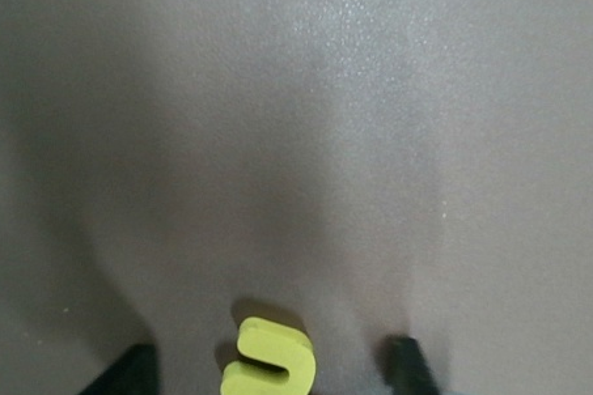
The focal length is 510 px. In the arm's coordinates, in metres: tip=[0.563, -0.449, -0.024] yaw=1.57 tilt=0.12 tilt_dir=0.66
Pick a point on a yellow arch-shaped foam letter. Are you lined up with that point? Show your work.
Yellow arch-shaped foam letter: pixel (274, 393)
Where the gripper would land: (274, 358)
Gap right in the image ≈ -0.001 m
Gap up in the image ≈ 0.003 m
Image right, in the arm's axes = (cos(yaw), sin(yaw)) = (cos(1.57), sin(1.57)) = (0.001, 1.000)
Image up, in the arm's axes = (-sin(yaw), cos(yaw)) = (-1.000, 0.001)
Move = gap right * image right + gap up * image up = -0.001 * (0.001, 1.000) + 0.003 * (-1.000, 0.001) = (-0.003, -0.001) m
Target = tip + move = (0.563, -0.449) + (-0.003, -0.001) = (0.560, -0.450) m
Distance to move = sqrt((-0.003)^2 + (-0.001)^2) = 0.003 m
Lined up (within 0.02 m)? 0.003 < 0.02, so yes
